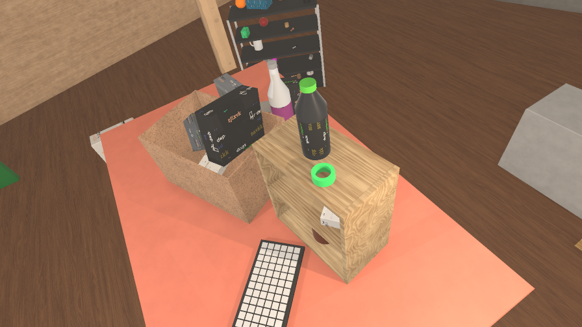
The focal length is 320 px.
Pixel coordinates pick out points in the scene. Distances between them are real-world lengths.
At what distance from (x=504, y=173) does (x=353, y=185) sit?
1.806m

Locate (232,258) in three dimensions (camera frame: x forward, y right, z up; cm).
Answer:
(90.1, -16.6, -27.1)

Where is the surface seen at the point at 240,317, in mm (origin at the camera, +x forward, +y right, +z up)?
(775, -123, -378)

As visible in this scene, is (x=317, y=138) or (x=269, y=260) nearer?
(x=317, y=138)

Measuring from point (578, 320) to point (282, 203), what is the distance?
1.504 m

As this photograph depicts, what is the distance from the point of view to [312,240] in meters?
0.889

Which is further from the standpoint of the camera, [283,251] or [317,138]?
[283,251]

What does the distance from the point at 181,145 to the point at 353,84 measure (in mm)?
2014

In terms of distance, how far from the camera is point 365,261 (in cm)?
80.4

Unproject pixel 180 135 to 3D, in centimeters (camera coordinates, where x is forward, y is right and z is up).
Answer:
(111.5, -38.8, 10.0)

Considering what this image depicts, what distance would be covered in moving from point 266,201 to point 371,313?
0.442 m

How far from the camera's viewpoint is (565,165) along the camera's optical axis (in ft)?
5.367

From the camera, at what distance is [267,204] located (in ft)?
3.302

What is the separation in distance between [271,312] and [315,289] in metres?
0.123

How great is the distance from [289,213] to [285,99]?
0.384 m

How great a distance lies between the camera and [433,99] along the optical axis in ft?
8.225

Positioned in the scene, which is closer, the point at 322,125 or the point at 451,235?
the point at 322,125

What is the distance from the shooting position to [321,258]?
33.65 inches

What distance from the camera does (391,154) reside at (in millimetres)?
2204

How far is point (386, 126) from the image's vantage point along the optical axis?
2.391 metres

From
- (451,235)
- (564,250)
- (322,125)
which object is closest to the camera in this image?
(322,125)

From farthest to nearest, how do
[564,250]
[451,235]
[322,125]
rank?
[564,250] → [451,235] → [322,125]

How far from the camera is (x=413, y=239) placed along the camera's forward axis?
2.809 feet
